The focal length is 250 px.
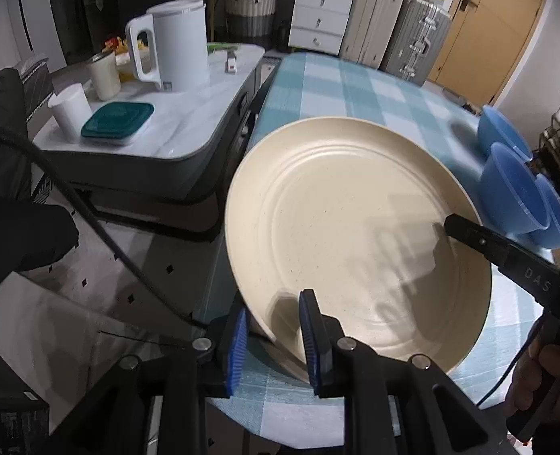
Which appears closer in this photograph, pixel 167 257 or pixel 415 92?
pixel 415 92

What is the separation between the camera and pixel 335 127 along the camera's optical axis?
0.568 ft

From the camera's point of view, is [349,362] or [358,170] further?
[358,170]

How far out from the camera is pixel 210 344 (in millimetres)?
74

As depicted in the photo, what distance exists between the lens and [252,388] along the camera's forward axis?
6.73 inches

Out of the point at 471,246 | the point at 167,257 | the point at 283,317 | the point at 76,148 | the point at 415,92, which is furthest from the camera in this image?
the point at 167,257

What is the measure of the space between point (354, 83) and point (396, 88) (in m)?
0.121

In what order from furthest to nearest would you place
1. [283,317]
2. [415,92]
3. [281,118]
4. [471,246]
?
[415,92]
[281,118]
[471,246]
[283,317]

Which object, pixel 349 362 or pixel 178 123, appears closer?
pixel 349 362

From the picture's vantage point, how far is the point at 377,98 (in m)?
0.417

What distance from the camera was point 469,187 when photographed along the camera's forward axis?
333 millimetres

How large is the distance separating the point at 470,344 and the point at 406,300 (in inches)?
2.34

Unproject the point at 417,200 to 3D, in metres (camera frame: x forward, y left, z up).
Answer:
(0.174, -0.109, 0.022)

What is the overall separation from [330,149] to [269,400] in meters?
0.206

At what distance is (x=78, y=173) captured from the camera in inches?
17.94

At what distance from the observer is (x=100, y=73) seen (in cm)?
40.0

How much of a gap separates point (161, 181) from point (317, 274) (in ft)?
1.359

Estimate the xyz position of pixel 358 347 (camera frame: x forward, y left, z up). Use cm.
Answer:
(7.2, -2.6, -3.9)

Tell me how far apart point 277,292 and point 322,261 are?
3.4 cm

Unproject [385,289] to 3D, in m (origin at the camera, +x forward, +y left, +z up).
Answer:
(0.145, -0.067, -0.039)

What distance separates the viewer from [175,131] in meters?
0.425

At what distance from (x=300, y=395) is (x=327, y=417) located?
1.33 inches

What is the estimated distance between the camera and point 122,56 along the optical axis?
1.728ft
